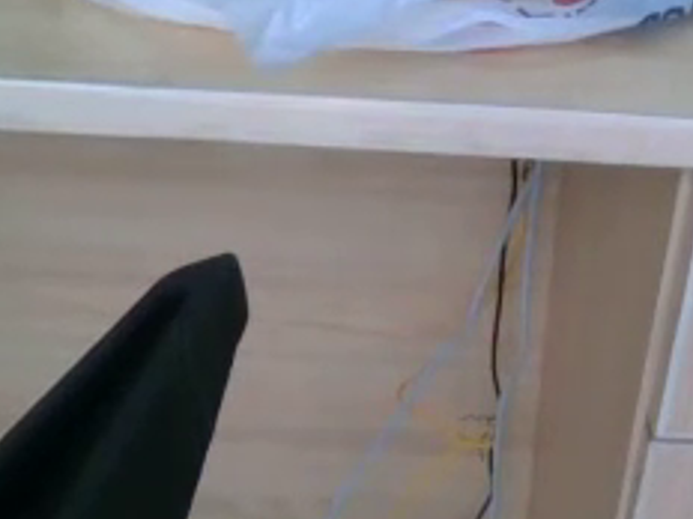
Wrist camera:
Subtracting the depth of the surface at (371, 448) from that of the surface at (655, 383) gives -68 cm.
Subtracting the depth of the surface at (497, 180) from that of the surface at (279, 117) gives -53 cm.
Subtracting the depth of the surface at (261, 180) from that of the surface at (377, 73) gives -57 cm.
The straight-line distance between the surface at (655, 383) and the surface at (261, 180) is 57 cm.
